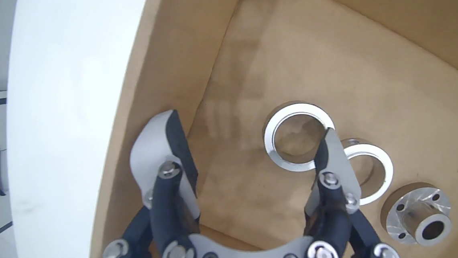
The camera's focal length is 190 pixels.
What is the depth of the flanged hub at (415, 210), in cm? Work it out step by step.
Physical size ≈ 4.5 cm
Endpoints: (414, 183), (417, 243)
Size in the image = √((417 − 414)² + (243 − 183)²) = 60 px
Distance = focal length × physical size / size in the image = 190 × 4.5 / 60 = 14.2 cm
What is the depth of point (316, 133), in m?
0.142
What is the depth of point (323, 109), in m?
0.137
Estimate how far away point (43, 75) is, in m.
0.139
